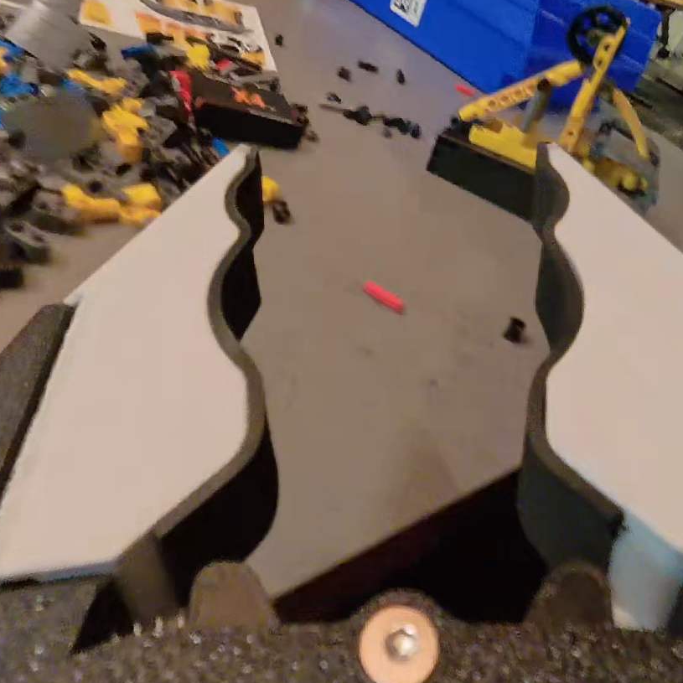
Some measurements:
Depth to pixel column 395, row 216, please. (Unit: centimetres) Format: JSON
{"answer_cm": 33}
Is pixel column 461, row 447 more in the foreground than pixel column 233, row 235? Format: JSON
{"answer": false}
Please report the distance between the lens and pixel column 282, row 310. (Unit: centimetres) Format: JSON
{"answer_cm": 25}
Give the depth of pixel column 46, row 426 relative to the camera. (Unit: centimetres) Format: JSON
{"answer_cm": 8}
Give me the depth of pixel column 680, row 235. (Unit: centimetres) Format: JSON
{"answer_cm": 43}
